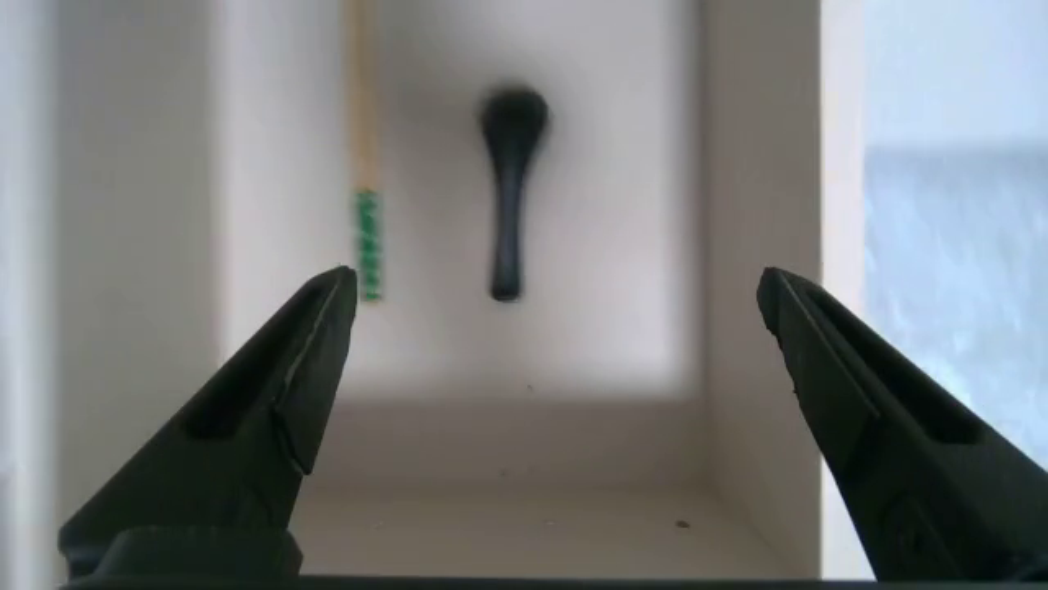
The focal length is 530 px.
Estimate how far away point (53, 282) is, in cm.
22.7
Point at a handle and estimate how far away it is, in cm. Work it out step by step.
Pixel: (514, 115)
Endpoints: (514, 87), (514, 299)
Apparent size = 299 - 87 = 212 px
Actual size ≈ 14.5 cm
Depth = focal length * actual size / apparent size = 530 * 14.5 / 212 = 36.2 cm
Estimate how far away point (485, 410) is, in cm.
37.0
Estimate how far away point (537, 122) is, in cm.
36.3
